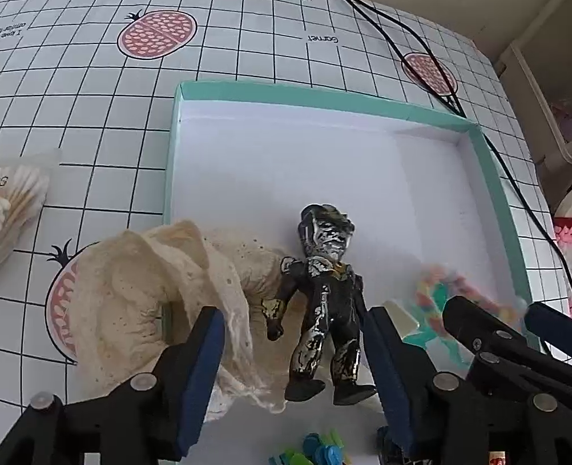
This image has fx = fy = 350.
Is the spot at <507, 141> or the spot at <468, 156> the nearer one?
Answer: The spot at <468, 156>
how far away is the spot at <327, 300> from the camera in this shot
Answer: About 14.9 centimeters
The spot at <109, 195> closer than the spot at <409, 105>?
Answer: Yes
the spot at <33, 349> further from lens than the spot at <77, 49>
Answer: No
Measure the straight-line distance from the spot at <327, 300> to the spot at <77, 49>.
Answer: About 26.7 centimeters
Length of the straight line joining the spot at <33, 349> and the spot at <409, 105>?
Answer: About 28.7 centimeters
